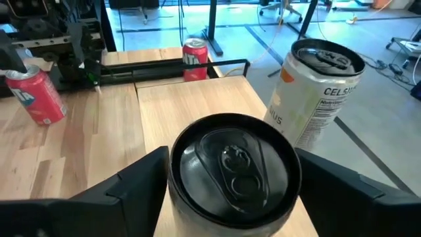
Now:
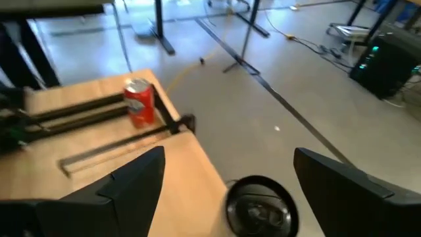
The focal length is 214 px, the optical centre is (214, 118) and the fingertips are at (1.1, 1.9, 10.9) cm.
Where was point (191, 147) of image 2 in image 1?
[241, 85]
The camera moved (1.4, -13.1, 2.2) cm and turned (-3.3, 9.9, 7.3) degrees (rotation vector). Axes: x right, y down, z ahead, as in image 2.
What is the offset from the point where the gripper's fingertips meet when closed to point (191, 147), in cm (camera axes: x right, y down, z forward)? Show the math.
In image 1: (241, 85)
Lens distortion: small
With the camera's turn undone = (241, 85) rotated by (3.3, -9.9, -7.3) degrees = (199, 72)
Disparity in y = 72 − 147 = -75 px
Pixels from centre = 72 − 118 = -46 px
Depth = (focal length × move down − pixels from centre × move ahead) / disparity = (214 × (-13.1) − (-46) × 2.2) / (-75) = (-2803.4 − (-101.2)) / (-75) = -2702.2 / (-75) = 36.0 cm
Right of the camera = (x − centre x) × depth / focal length = (191 − 214) × 36.0 / 214 = -3.9 cm
Down from the camera = (y − centre y) × depth / focal length = (147 − 118) × 36.0 / 214 = 4.9 cm
Offset = (right, down, depth) − fingertips = (-3.9, 4.9, 36.0) − (1.1, 1.9, 10.9) = (-5.0, 3.0, 25.1) cm
Would closing now pinch that exact spot? no
